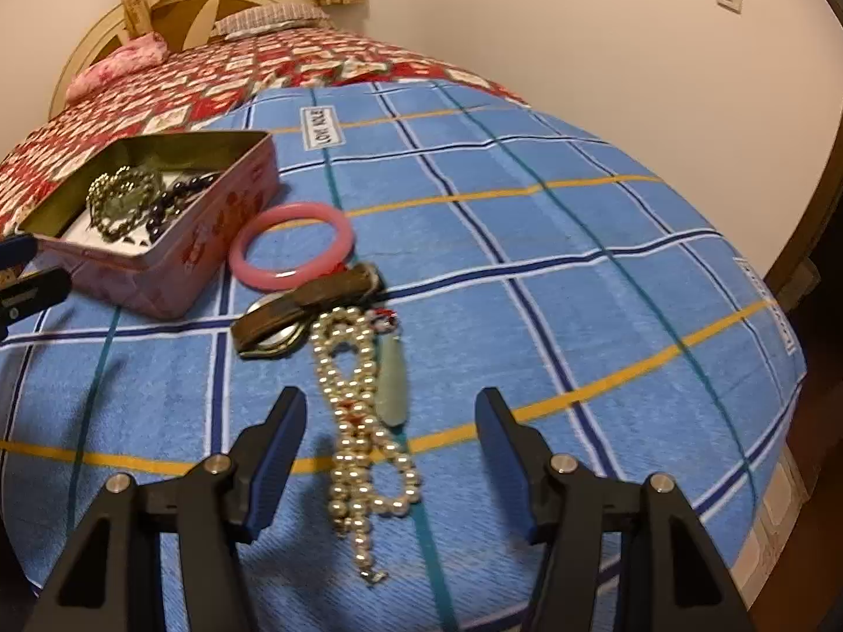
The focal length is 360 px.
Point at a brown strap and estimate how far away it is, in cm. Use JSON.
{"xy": [293, 314], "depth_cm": 16.0}
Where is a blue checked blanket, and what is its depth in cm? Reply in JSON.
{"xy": [514, 268], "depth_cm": 19.1}
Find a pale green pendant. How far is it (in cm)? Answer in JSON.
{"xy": [392, 378], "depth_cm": 14.8}
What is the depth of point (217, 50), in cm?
114.4
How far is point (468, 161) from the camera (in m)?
0.27
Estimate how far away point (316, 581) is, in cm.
9.1
